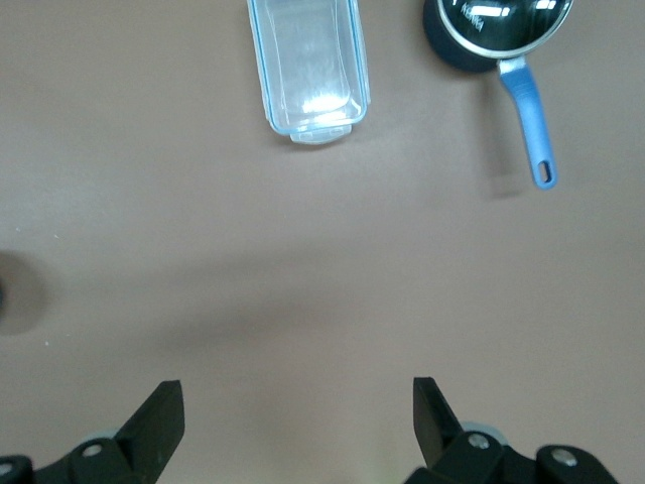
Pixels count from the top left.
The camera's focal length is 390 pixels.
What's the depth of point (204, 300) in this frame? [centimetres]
~61 centimetres
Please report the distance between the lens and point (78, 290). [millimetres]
~612 millimetres
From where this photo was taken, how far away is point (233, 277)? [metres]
~0.61 metres
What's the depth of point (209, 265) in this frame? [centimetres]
~61 centimetres
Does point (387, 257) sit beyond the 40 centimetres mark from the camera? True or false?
true
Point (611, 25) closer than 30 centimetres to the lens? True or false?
false
